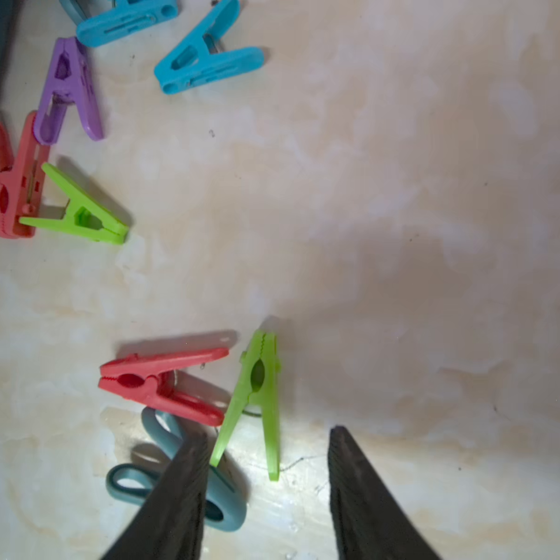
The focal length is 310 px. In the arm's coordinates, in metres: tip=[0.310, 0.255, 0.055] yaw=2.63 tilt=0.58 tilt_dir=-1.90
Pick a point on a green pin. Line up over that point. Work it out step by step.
Green pin: at (257, 388)
Where the gripper would land: (284, 406)
Error right in the image: about -0.011 m
Error up in the image: about 0.009 m
Image right, in the arm's axes = (cos(yaw), sin(yaw)) = (cos(2.63), sin(2.63)) = (-0.872, 0.490)
Image up, in the arm's axes = (-sin(yaw), cos(yaw)) = (-0.490, -0.872)
Move = error right * image right + error up * image up = -0.011 * (-0.872, 0.490) + 0.009 * (-0.490, -0.872) = (0.005, -0.013) m
Goal = tip + move = (0.310, 0.255) + (0.005, -0.013) = (0.315, 0.242) m
Length of the move = sqrt(0.005^2 + (-0.013)^2) = 0.014 m
Lined up already (within 0.02 m)? 0.014 < 0.02, so yes
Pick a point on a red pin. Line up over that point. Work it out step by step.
Red pin: at (164, 384)
Where the gripper would land: (284, 406)
Error right in the image: about -0.053 m
Error up in the image: about 0.009 m
Image right, in the arm's axes = (cos(yaw), sin(yaw)) = (cos(2.63), sin(2.63)) = (-0.872, 0.490)
Image up, in the arm's axes = (-sin(yaw), cos(yaw)) = (-0.490, -0.872)
Move = error right * image right + error up * image up = -0.053 * (-0.872, 0.490) + 0.009 * (-0.490, -0.872) = (0.042, -0.034) m
Goal = tip + move = (0.310, 0.255) + (0.042, -0.034) = (0.352, 0.221) m
Length of the move = sqrt(0.042^2 + (-0.034)^2) = 0.054 m
Lined up already (within 0.02 m)? 0.054 >= 0.02, so no
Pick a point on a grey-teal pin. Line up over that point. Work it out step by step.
Grey-teal pin: at (128, 480)
Where the gripper would land: (284, 406)
Error right in the image: about -0.071 m
Error up in the image: about -0.033 m
Image right, in the arm's axes = (cos(yaw), sin(yaw)) = (cos(2.63), sin(2.63)) = (-0.872, 0.490)
Image up, in the arm's axes = (-sin(yaw), cos(yaw)) = (-0.490, -0.872)
Move = error right * image right + error up * image up = -0.071 * (-0.872, 0.490) + (-0.033) * (-0.490, -0.872) = (0.078, -0.006) m
Goal = tip + move = (0.310, 0.255) + (0.078, -0.006) = (0.388, 0.249) m
Length of the move = sqrt(0.078^2 + (-0.006)^2) = 0.078 m
Lined up already (within 0.02 m)? 0.078 >= 0.02, so no
